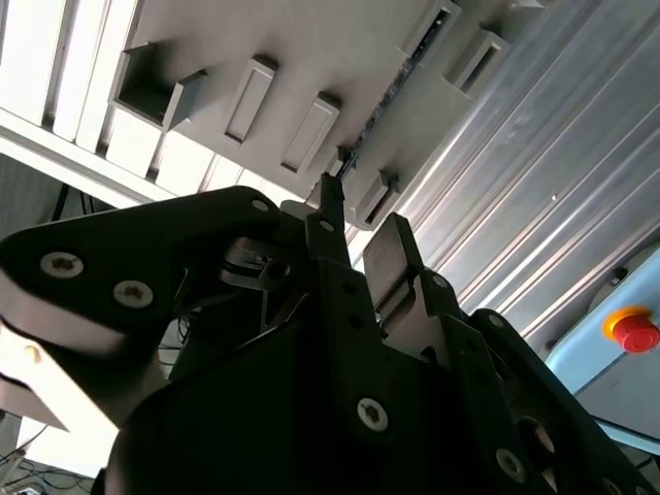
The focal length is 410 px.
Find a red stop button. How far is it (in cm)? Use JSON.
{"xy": [631, 330], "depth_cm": 30.6}
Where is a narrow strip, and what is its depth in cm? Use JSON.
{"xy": [407, 67], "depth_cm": 24.6}
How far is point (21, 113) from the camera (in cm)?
29.4
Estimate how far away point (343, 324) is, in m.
0.082
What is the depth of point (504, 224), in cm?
32.5
